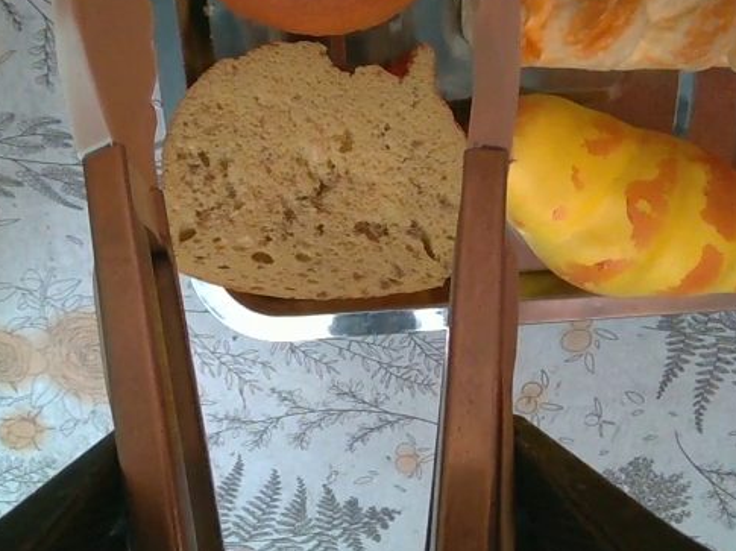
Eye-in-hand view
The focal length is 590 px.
If the yellow-orange croissant were knocked straight sideways toward the farther of the photo's left and right edges, which edge would it head for, right or left?
Answer:
left
Hooking the yellow-orange croissant and towing it leftward across the picture would take it which way, away from the centre or toward the centre?
Answer:
toward the centre
